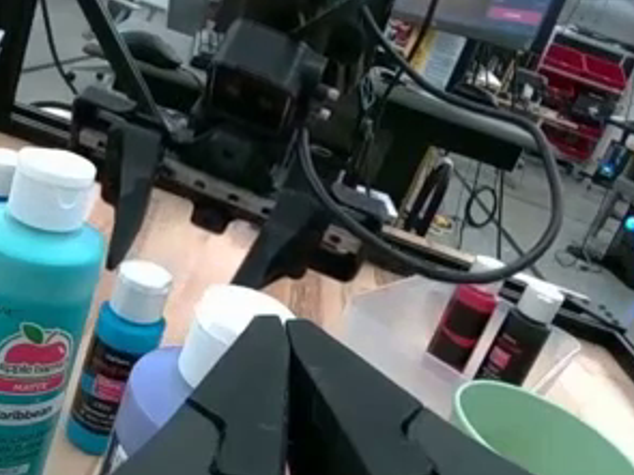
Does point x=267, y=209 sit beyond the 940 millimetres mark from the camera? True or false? False
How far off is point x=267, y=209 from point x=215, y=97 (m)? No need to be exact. Around 0.07 metres, point to point.
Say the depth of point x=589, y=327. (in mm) I'd say 819 millimetres.
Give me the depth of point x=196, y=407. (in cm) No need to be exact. About 7 centimetres from the camera.
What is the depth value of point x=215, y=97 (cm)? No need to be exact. About 38 centimetres from the camera.
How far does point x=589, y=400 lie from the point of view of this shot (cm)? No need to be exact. It's roughly 65 centimetres from the lens.
